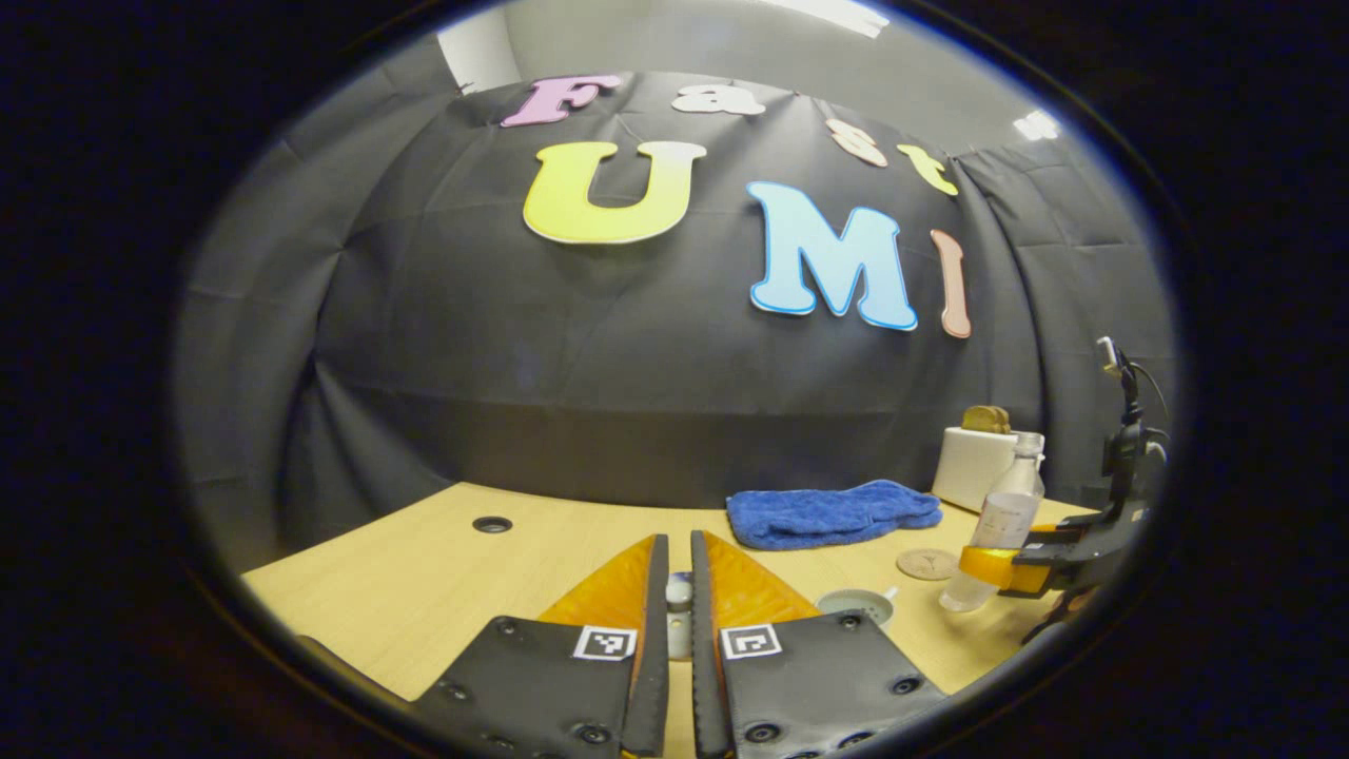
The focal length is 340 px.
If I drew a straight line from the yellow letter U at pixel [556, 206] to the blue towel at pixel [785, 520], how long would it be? 69.5 centimetres
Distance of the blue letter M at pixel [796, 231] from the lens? 55.1 centimetres
